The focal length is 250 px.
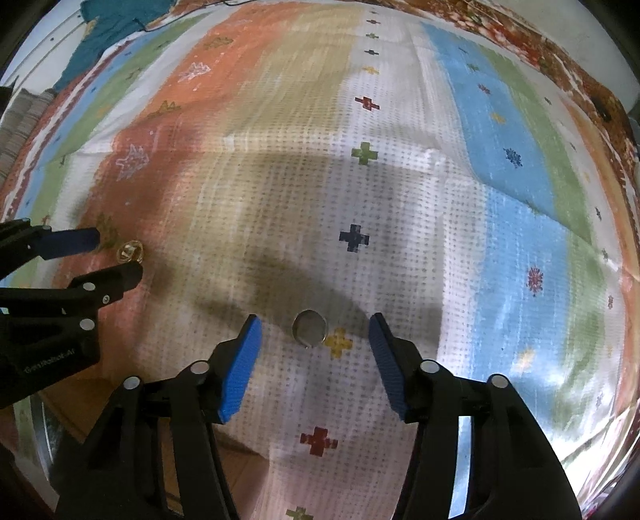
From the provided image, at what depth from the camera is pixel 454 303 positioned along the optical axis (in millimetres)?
123

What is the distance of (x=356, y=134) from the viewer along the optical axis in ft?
0.486

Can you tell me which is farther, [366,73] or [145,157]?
[366,73]

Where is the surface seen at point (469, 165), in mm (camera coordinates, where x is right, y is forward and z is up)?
(111, 148, 71)

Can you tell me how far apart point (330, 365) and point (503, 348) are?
111 millimetres

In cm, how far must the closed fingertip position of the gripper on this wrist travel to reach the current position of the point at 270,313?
2.8

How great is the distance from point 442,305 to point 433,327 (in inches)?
0.53

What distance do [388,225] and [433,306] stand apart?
0.171 feet

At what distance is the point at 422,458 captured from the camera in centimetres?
4.1

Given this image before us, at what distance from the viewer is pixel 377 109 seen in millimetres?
159

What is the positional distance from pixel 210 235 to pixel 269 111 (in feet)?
0.342

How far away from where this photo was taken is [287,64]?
180 millimetres

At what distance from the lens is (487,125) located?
0.165 metres

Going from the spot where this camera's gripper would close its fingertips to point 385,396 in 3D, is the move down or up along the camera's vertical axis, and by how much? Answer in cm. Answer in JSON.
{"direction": "down", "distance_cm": 3.3}

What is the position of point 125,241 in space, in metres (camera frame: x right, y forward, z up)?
(-0.139, 0.136, 0.014)

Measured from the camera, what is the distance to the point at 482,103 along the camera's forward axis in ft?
0.576

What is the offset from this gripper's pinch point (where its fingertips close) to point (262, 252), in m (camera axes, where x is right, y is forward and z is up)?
(-0.032, 0.004, 0.042)

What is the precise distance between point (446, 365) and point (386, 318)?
4.6 centimetres

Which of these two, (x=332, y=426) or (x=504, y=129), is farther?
(x=504, y=129)

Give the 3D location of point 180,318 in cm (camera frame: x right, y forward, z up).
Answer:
(-8.1, 12.4, -3.3)

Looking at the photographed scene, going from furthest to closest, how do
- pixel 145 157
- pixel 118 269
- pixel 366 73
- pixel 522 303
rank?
pixel 366 73, pixel 145 157, pixel 522 303, pixel 118 269

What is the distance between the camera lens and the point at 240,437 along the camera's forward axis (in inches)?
4.23

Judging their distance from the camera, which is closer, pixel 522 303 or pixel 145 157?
pixel 522 303

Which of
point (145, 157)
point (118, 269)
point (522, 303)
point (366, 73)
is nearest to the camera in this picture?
point (118, 269)

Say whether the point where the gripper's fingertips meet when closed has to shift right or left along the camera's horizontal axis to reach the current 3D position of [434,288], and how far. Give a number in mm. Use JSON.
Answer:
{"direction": "right", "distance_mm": 63}

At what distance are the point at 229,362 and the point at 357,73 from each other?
237 mm

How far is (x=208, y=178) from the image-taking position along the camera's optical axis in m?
0.146
